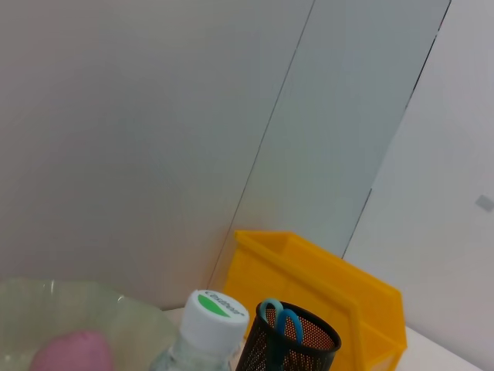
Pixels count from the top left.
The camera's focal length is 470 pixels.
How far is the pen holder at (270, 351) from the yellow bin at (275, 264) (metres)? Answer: 0.172 metres
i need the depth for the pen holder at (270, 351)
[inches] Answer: 15.9 inches
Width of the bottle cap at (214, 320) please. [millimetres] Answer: 30 millimetres
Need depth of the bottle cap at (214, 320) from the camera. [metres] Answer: 0.217 metres
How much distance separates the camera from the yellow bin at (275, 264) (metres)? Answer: 0.570 metres
